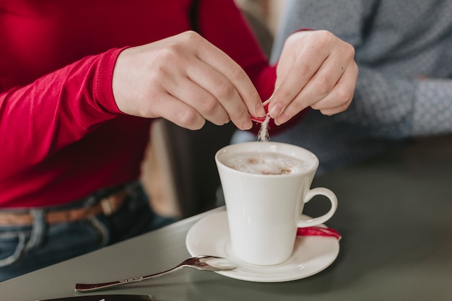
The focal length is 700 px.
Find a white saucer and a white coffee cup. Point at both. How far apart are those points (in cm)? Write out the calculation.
White saucer: pixel (285, 271), depth ≈ 56.7 cm
White coffee cup: pixel (268, 202), depth ≈ 56.2 cm
Gap across the image ≈ 5.8 cm
Depth gap = 56.7 - 56.2 = 0.5 cm
Distance = sqrt(gap across the image^2 + depth gap^2) = sqrt(5.8^2 + 0.5^2) = 5.8 cm
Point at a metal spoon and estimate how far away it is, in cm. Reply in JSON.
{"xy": [188, 263], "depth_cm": 56.6}
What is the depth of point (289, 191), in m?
0.559
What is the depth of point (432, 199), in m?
0.709
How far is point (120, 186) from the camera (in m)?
0.799
